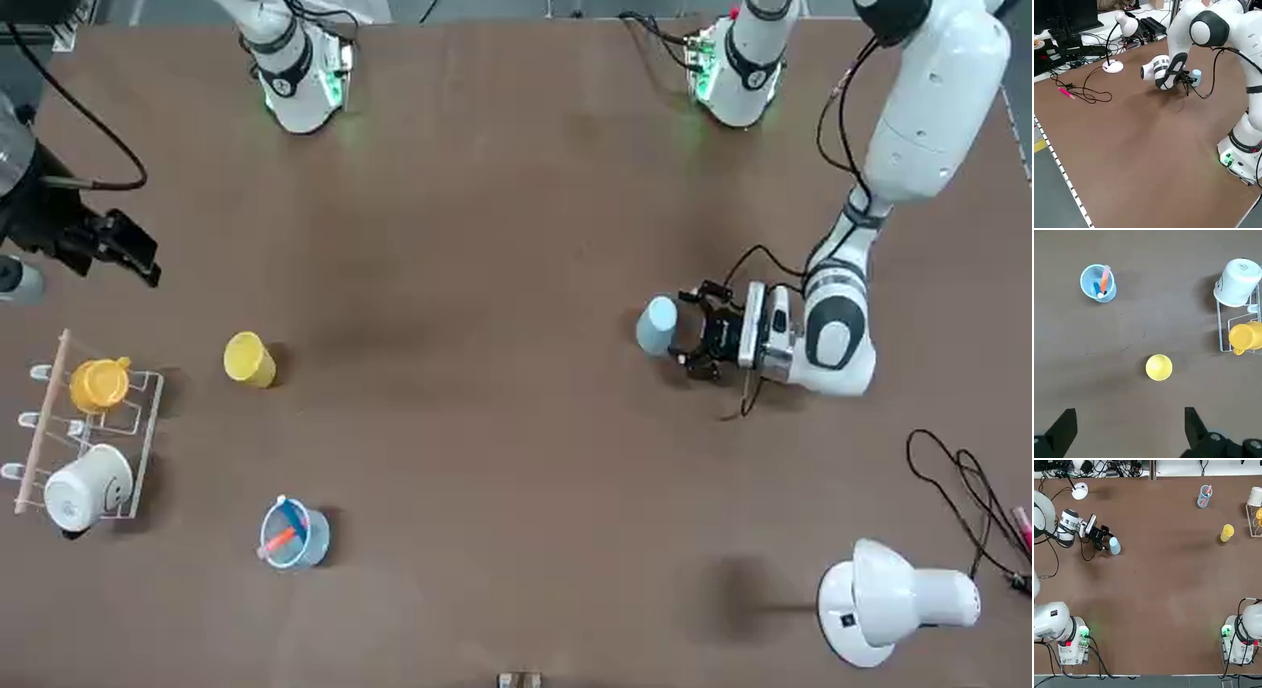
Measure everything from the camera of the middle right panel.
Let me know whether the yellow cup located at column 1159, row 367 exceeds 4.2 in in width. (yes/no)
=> no
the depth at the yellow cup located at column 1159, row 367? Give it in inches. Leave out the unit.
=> 21.5
